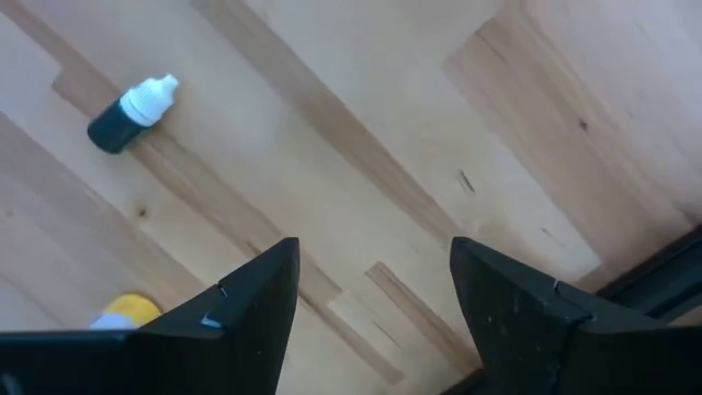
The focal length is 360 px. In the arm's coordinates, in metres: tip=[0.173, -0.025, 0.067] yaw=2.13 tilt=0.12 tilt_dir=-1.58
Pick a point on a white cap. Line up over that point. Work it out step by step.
White cap: at (129, 114)
Going straight down, the gripper lands at: (385, 192)
Offset right in the image ≈ -0.117 m
Offset up in the image ≈ 0.039 m
Image right, in the arm's axes = (cos(yaw), sin(yaw)) = (cos(2.13), sin(2.13)) = (-0.531, 0.848)
Image up, in the arm's axes = (-sin(yaw), cos(yaw)) = (-0.848, -0.531)
Move = offset right * image right + offset up * image up = -0.117 * (-0.531, 0.848) + 0.039 * (-0.848, -0.531) = (0.029, -0.120) m
Target = tip + move = (0.173, -0.025) + (0.029, -0.120) = (0.202, -0.145) m
Distance to move = sqrt(0.029^2 + (-0.120)^2) = 0.123 m
Lined up to begin with (within 0.02 m)? 0.123 >= 0.02, so no
